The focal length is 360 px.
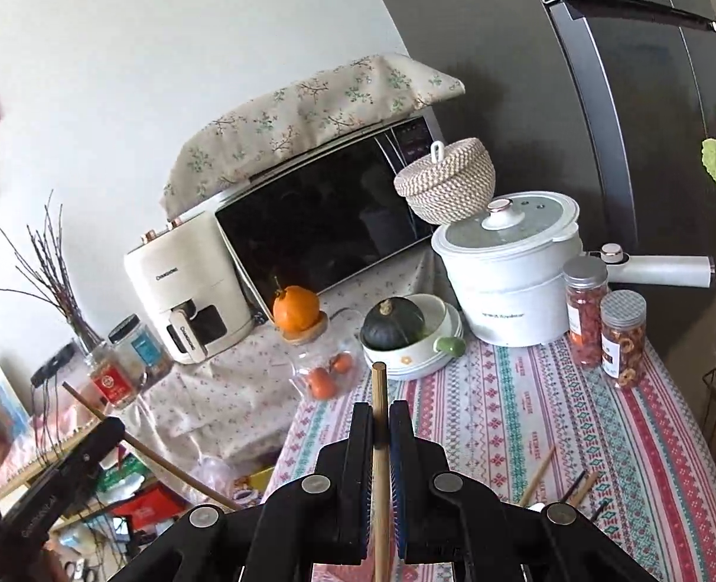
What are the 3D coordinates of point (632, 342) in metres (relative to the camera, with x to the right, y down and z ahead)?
(0.314, 0.053, 0.329)

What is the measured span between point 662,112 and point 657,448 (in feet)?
1.963

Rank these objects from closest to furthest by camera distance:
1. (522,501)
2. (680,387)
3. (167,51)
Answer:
(522,501) < (680,387) < (167,51)

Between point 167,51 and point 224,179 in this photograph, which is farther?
point 167,51

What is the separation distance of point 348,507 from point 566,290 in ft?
1.412

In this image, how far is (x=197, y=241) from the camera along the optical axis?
71.1 centimetres

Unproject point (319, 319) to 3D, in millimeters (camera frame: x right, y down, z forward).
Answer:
(-65, 48, 604)

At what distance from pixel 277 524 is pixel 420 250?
2.495 ft

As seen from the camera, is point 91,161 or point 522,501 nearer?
point 522,501

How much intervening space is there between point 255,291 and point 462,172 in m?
0.434

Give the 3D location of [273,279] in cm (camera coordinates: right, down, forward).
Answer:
(-16.5, -2.4, 69.5)

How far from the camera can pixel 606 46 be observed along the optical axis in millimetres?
376

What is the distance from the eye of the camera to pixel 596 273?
0.365 metres

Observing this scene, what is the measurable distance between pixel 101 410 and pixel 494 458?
37.13 inches

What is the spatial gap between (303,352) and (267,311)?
150 mm

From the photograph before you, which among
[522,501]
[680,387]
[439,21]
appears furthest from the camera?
[439,21]

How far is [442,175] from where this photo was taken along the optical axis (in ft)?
1.702

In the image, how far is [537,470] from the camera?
338mm

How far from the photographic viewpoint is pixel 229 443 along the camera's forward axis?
766mm

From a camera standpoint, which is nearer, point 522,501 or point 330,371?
point 522,501

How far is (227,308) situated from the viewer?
0.759 meters

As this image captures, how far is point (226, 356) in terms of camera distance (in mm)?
761

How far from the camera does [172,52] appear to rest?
2.463 feet
